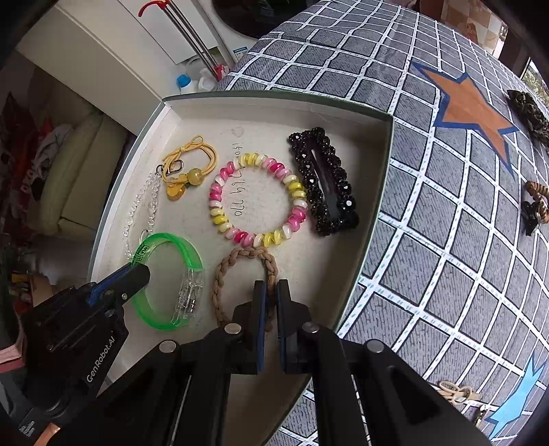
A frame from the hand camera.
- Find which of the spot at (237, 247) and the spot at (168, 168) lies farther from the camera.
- Farther: the spot at (168, 168)
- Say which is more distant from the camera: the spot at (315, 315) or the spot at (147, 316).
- I think the spot at (147, 316).
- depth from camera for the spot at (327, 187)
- That's 12.8 cm.
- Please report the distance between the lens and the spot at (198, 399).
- It's 4.2 cm away.
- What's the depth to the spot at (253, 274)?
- Somewhere near 13.7 cm.
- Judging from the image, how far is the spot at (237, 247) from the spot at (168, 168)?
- About 10.6 cm, straight-line.
